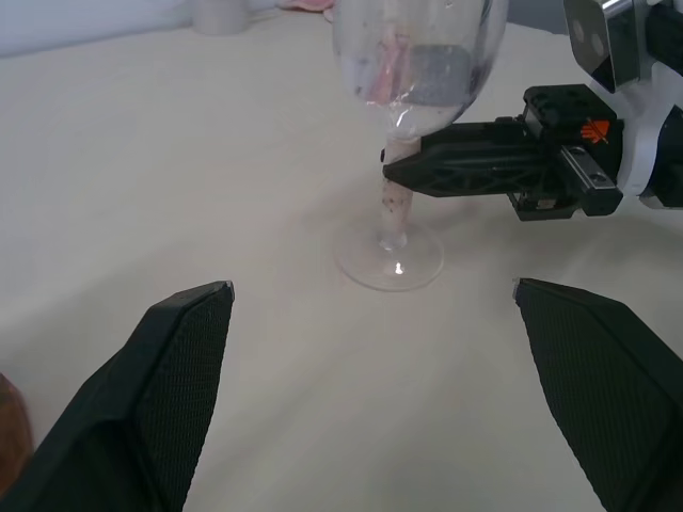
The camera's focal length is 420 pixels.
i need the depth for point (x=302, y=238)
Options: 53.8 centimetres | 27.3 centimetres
27.3 centimetres

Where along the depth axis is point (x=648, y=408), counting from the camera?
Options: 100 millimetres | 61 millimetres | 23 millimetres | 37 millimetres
61 millimetres

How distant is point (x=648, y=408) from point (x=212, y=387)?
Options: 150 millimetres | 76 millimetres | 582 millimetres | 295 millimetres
76 millimetres

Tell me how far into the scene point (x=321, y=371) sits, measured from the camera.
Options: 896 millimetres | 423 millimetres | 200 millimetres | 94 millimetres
200 millimetres

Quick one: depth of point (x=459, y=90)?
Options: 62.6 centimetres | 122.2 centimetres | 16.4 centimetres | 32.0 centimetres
16.4 centimetres

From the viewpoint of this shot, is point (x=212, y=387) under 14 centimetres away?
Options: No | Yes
Yes

